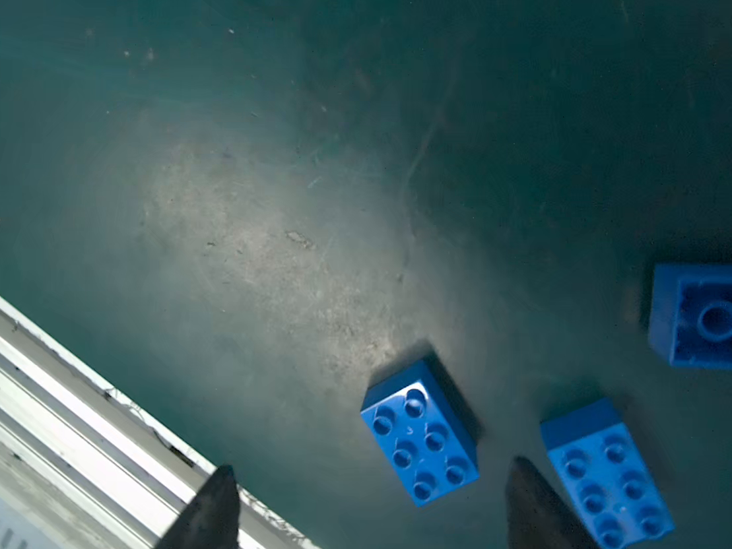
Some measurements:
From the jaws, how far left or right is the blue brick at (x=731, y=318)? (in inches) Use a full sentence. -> Laterally, the blue brick at (x=731, y=318) lies away from the gripper tips by 5.2 inches to the right.
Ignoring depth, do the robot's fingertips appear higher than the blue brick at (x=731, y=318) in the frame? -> No.
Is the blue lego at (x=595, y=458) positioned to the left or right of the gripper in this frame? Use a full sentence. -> Relative to the end effector, the blue lego at (x=595, y=458) falls on the right.
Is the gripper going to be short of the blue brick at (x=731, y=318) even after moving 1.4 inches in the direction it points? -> yes
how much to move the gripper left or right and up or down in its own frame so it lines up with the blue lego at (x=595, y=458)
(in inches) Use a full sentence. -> The in-plane displacement from the gripper axis to the blue lego at (x=595, y=458) amounts to 3.7 inches to the right and 2.6 inches down.
